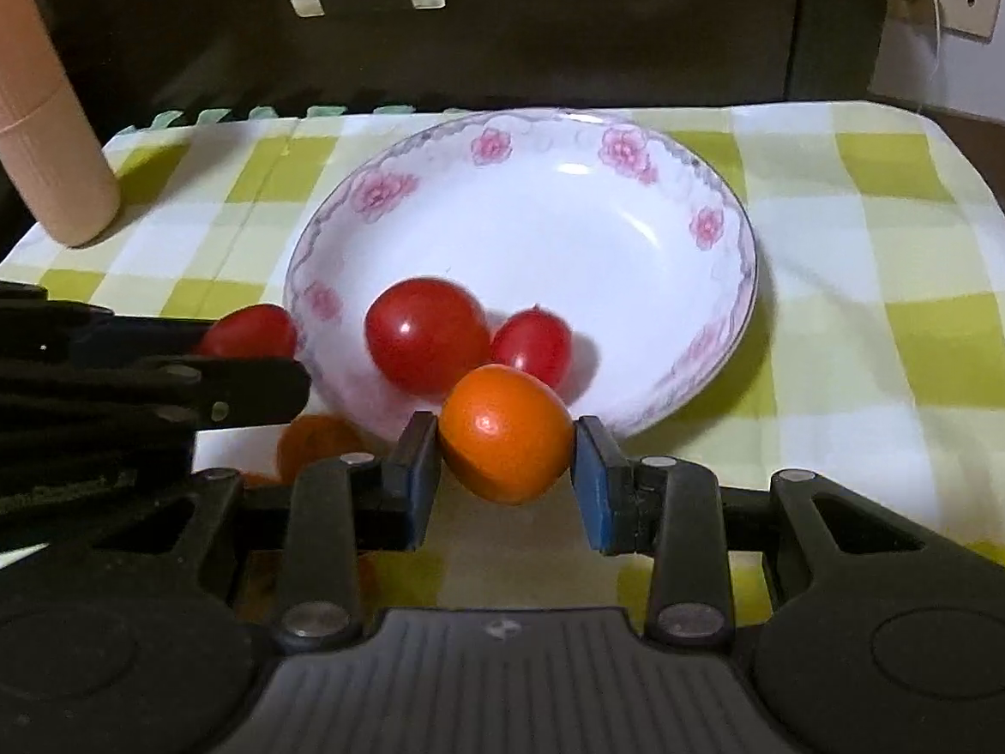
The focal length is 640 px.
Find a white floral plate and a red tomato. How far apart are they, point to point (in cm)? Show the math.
White floral plate: pixel (589, 218), depth ≈ 28.6 cm
Red tomato: pixel (427, 330), depth ≈ 21.2 cm
Difference across the image ≈ 7.9 cm
Depth difference = 28.6 - 21.2 = 7.4 cm
Straight-line distance = √(difference across the image² + depth difference²) = √(7.9² + 7.4²) = 10.8 cm
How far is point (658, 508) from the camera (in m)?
0.10
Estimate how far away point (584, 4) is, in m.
0.31
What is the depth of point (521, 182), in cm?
30.3
